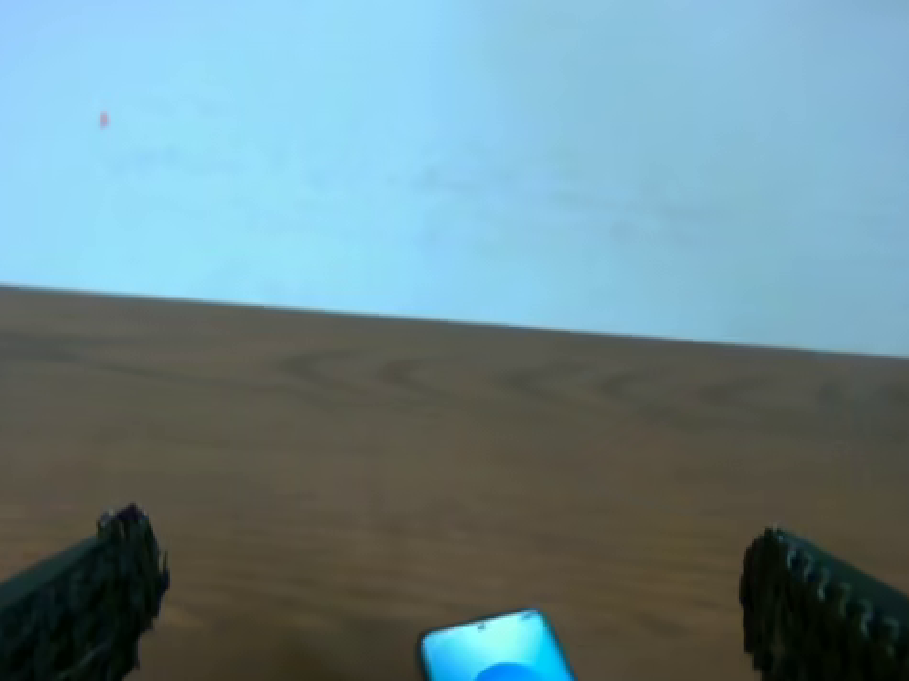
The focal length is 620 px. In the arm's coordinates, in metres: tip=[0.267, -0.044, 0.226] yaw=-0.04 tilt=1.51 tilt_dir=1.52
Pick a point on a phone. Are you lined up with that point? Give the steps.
Phone: at (488, 653)
Where the gripper would land if it went straight down: below the image
Offset right in the image ≈ 0.055 m
Offset up in the image ≈ 0.141 m
Image right, in the arm's axes = (cos(yaw), sin(yaw)) = (cos(-0.04), sin(-0.04)) = (0.999, -0.040)
Image up, in the arm's axes = (-sin(yaw), cos(yaw)) = (0.040, 0.999)
Move = offset right × image right + offset up × image up = 0.055 × (0.999, -0.040) + 0.141 × (0.040, 0.999) = (0.061, 0.139) m
New position = tip + move = (0.267, -0.044) + (0.061, 0.139) = (0.328, 0.095) m
Distance to move = √(0.061² + 0.139²) = 0.152 m
Lined up (within 0.02 m)? 0.152 ≥ 0.02, so no
